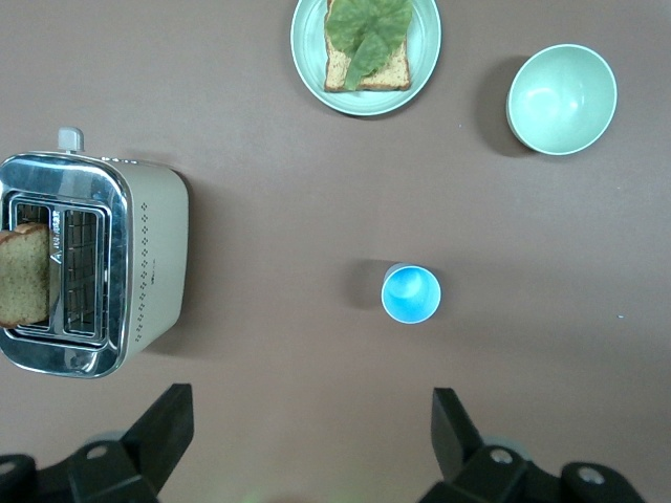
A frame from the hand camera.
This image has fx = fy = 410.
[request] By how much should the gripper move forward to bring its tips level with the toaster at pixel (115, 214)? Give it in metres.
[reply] roughly 0.274 m
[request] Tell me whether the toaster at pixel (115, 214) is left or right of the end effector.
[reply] left
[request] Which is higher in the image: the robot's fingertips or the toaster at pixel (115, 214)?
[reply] the toaster at pixel (115, 214)
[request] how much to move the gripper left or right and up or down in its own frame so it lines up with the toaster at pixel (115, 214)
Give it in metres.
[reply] left by 0.228 m, up by 0.083 m
